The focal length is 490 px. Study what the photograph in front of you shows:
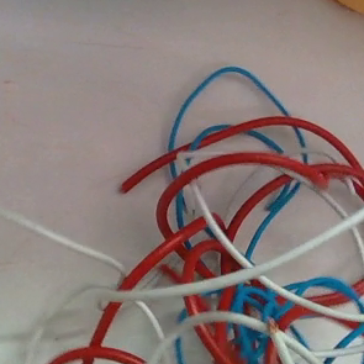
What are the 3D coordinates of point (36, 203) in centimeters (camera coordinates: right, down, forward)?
(-4.6, 0.7, 15.0)

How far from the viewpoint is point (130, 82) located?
0.17m

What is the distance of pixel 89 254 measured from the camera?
0.15 metres

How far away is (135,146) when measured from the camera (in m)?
0.17

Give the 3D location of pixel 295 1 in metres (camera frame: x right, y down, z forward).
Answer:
(0.047, -0.075, 0.208)

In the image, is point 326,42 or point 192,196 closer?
point 192,196

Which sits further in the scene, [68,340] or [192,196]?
[192,196]

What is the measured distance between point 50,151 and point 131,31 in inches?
2.12

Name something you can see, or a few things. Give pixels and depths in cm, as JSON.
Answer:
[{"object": "knot", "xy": [240, 325], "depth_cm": 15.0}]

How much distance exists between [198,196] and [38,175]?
5.4 cm

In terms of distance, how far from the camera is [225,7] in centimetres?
19.2

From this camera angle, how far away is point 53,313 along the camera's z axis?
0.15 m

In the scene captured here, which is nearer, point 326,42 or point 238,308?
point 238,308

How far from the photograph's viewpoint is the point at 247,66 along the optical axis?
0.630 ft

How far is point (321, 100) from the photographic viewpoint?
205 millimetres

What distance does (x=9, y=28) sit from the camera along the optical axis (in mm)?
154
